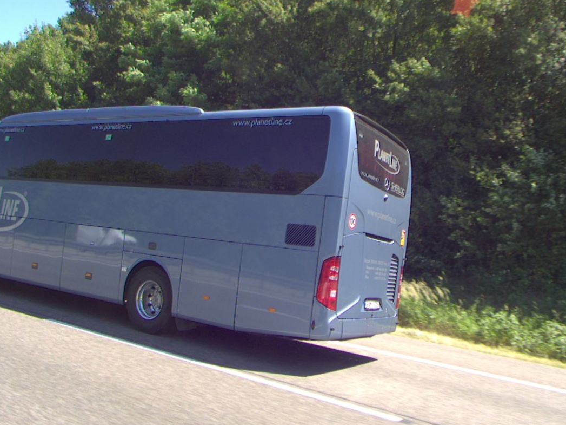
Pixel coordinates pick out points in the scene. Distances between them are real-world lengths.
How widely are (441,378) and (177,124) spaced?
18.2 ft

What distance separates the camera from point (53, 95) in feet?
91.7

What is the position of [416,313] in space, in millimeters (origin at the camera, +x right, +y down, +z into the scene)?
(1707, 1228, 6640)

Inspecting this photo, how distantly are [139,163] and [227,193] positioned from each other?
2029 millimetres

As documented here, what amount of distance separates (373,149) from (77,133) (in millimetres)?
6037

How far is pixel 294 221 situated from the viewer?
23.2 feet

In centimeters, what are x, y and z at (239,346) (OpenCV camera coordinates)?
(-69, 208, 848)

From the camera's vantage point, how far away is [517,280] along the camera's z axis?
52.7 ft

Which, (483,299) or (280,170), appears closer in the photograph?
(280,170)

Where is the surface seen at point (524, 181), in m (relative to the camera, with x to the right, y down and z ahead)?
(7.12, -0.89, 15.53)

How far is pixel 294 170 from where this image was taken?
10.1 metres

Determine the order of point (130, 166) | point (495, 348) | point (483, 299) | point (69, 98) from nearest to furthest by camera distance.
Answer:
1. point (130, 166)
2. point (495, 348)
3. point (483, 299)
4. point (69, 98)

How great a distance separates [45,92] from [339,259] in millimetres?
24922

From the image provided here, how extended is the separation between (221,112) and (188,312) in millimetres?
2931

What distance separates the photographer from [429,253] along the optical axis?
22.4 feet

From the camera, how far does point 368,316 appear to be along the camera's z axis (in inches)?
249

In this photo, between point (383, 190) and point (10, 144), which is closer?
point (383, 190)

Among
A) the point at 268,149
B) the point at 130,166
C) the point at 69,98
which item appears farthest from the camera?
the point at 69,98

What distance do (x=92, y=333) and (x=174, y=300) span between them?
4.40ft

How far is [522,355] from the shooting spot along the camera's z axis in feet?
38.9

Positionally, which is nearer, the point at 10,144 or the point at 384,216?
the point at 384,216

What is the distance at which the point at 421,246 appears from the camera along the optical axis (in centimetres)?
663

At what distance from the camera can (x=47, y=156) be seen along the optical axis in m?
10.5
